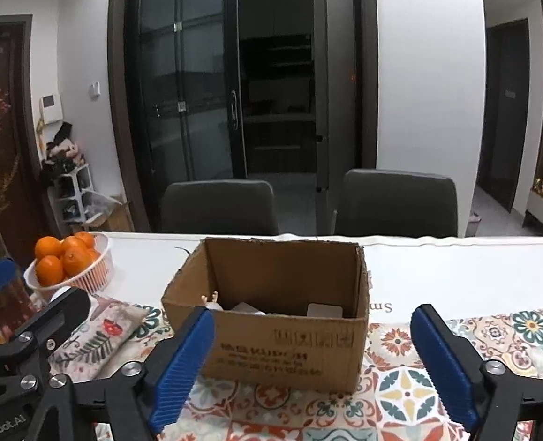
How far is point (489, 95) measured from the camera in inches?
98.49

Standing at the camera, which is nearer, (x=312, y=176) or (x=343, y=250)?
(x=343, y=250)

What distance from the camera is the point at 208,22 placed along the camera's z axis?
132.0 cm

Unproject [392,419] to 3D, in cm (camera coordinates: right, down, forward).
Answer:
(14.0, 24.6, 27.1)

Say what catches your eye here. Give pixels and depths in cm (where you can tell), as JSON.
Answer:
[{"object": "box", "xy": [275, 311]}, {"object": "folded printed cloth", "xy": [96, 340], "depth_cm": 37.5}]

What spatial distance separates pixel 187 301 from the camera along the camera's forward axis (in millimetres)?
364

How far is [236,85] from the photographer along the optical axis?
1.449 metres

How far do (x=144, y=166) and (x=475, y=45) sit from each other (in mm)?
2075

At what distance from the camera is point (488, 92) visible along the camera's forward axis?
98.57 inches

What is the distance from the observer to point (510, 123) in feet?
7.004

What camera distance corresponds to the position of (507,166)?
2.301m

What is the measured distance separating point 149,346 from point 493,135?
3691 mm

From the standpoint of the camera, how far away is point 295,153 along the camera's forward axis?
3387mm

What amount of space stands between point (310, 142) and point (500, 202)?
92.00 inches

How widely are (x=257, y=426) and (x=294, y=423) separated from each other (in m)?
0.046

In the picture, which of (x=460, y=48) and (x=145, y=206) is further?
(x=145, y=206)

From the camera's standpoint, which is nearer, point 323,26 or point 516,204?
point 323,26

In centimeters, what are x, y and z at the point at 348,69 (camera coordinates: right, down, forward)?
(39.6, -84.3, 140.1)
